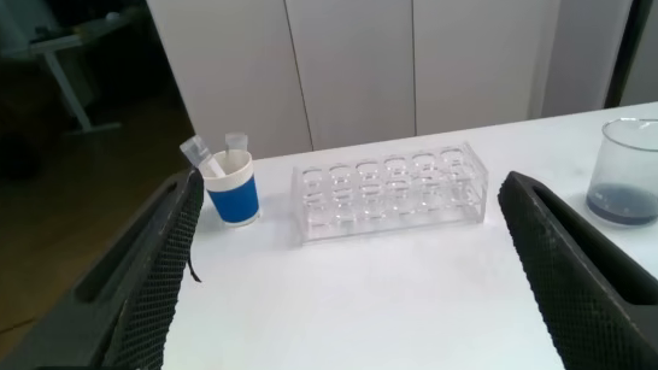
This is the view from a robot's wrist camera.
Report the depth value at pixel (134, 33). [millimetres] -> roughly 3193 millimetres
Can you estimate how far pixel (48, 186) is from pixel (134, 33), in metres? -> roughly 1.477 metres
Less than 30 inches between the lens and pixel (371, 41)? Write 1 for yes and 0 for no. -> 0
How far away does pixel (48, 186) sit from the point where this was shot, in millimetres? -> roughly 2471 millimetres
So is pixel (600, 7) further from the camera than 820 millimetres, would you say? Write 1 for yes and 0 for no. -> 1
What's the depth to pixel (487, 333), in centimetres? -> roughly 36.9 centimetres
